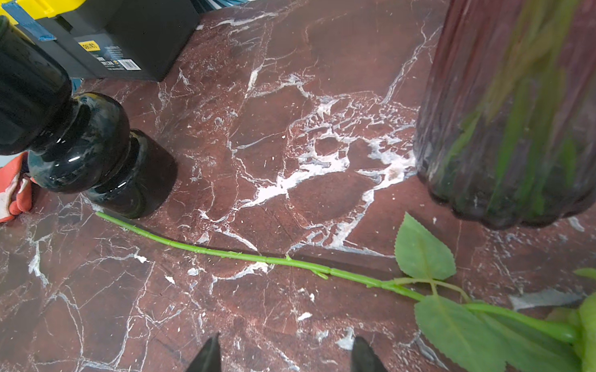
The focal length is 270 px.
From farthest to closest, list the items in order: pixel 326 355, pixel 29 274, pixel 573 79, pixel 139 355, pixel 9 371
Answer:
pixel 29 274
pixel 9 371
pixel 139 355
pixel 326 355
pixel 573 79

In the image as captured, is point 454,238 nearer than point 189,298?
Yes

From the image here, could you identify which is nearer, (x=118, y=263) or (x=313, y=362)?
(x=313, y=362)

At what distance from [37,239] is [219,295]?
34.0cm

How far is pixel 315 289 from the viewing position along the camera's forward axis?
211 millimetres

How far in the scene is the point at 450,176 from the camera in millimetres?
172

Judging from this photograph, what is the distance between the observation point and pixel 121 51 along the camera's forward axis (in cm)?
39.2

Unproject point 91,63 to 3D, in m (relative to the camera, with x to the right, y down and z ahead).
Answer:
(-0.367, -0.203, 0.469)

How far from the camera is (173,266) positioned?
267 millimetres

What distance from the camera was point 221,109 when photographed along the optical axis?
1.153 ft

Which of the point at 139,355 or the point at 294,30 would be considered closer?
the point at 139,355

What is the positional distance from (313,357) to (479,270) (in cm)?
12.4

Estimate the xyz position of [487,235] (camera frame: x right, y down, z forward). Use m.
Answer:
(0.127, 0.032, 0.190)

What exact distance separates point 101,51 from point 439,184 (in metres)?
0.50

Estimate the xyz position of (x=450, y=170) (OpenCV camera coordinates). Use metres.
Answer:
(0.091, -0.008, 0.170)

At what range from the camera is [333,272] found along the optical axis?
0.691ft

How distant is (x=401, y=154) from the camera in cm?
23.7

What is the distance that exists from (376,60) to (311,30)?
4.35 inches

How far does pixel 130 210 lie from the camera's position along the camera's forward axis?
11.76 inches

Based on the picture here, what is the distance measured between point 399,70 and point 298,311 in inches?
9.12

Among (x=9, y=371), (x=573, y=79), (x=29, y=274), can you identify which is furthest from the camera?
(x=29, y=274)

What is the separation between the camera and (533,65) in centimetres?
10.7

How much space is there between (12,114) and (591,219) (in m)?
0.40
